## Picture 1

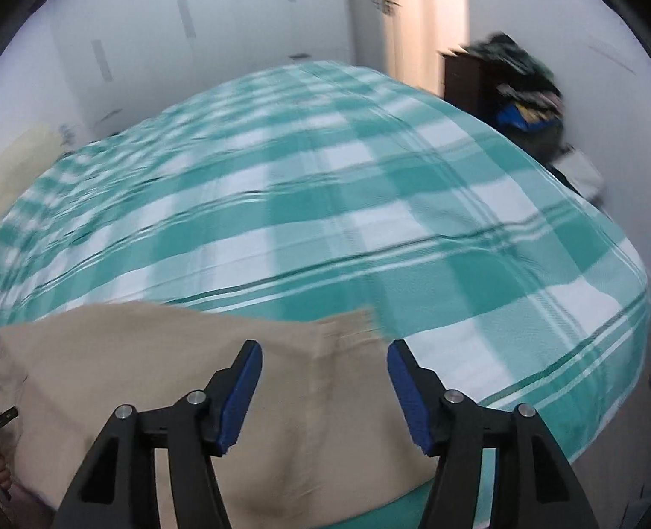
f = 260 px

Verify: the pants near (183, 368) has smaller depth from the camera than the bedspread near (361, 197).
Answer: yes
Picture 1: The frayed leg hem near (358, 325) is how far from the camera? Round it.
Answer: 20 cm
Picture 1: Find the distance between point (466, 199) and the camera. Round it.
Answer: 27 cm
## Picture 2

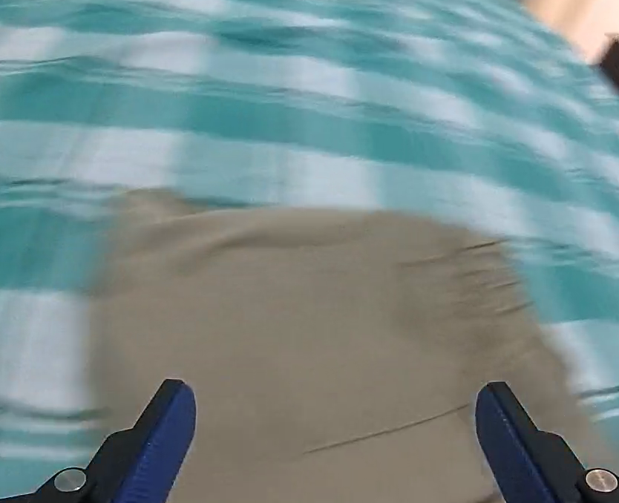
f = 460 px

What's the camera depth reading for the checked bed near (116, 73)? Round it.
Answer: 41 cm
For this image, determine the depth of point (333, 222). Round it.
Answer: 36 cm
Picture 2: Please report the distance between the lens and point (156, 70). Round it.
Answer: 43 cm
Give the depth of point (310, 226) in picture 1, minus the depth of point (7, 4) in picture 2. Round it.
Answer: -15 cm
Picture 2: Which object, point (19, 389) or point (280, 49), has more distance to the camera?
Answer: point (280, 49)
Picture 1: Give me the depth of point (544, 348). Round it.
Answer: 15 cm
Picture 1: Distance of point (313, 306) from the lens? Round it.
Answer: 22 cm
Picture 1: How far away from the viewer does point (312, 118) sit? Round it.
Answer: 49 cm
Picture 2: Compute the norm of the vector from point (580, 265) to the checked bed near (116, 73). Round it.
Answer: 52 cm
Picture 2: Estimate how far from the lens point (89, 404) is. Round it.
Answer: 21 cm
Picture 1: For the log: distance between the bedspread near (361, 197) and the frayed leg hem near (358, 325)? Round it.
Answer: 17 cm
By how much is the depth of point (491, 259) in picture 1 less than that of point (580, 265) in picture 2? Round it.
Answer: 21 cm
